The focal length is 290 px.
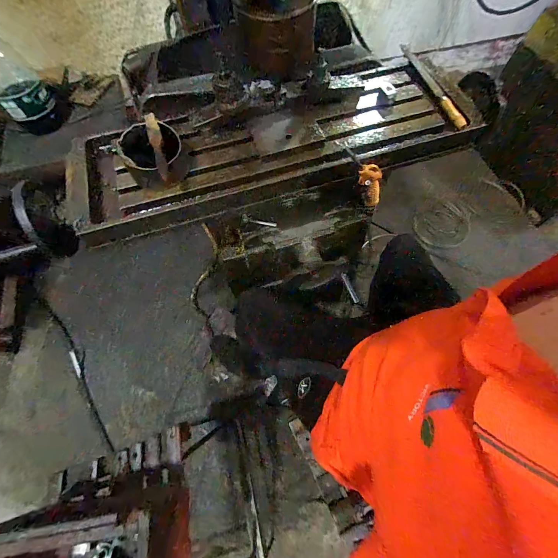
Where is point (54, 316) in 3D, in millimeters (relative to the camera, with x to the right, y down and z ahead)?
(-1046, 172, 1376)

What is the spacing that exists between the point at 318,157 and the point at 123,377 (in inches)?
47.28

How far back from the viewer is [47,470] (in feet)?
3.972

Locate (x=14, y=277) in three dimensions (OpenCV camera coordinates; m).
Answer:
(-1.159, -0.010, 1.298)

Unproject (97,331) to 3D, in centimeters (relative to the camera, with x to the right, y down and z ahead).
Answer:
(-80.6, 22.9, 131.3)

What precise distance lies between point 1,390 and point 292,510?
50.27 inches

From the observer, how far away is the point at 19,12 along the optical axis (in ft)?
4.101

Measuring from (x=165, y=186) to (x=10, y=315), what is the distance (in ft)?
4.147

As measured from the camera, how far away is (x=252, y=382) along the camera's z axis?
3.456 ft

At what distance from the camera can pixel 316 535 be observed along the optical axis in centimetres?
102.4

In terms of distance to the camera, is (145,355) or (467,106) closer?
(467,106)

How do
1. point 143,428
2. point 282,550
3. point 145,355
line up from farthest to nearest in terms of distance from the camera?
point 145,355
point 143,428
point 282,550

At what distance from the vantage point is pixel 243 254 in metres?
0.735

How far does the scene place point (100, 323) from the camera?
4.358 feet

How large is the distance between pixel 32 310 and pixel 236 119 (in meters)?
1.369

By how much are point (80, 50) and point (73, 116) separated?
0.462m

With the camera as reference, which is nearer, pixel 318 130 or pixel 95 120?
pixel 318 130

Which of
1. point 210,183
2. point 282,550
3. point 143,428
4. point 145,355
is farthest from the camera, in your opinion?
point 145,355

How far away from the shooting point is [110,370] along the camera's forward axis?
1250 millimetres

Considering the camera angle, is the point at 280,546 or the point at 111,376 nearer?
the point at 280,546

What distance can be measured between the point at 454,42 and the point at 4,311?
2.860 metres

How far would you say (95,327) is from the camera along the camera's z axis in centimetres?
132.3

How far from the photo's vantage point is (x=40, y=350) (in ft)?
4.374
